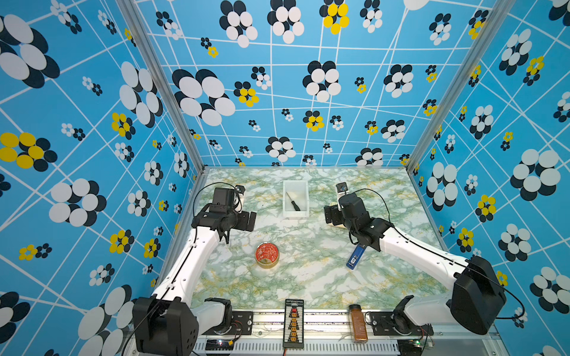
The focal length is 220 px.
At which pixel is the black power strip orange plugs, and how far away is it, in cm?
(293, 338), 70.6 cm
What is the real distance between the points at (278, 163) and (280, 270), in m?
0.607
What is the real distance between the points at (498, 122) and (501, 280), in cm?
52.5
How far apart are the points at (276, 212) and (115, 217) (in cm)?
59.6
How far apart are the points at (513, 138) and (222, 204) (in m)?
0.918
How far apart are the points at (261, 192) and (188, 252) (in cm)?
65.1
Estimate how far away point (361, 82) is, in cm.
90.9
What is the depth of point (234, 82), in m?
0.910
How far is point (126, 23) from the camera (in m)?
0.717
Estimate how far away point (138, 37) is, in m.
0.750
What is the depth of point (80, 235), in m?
0.575
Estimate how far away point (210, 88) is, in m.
0.923
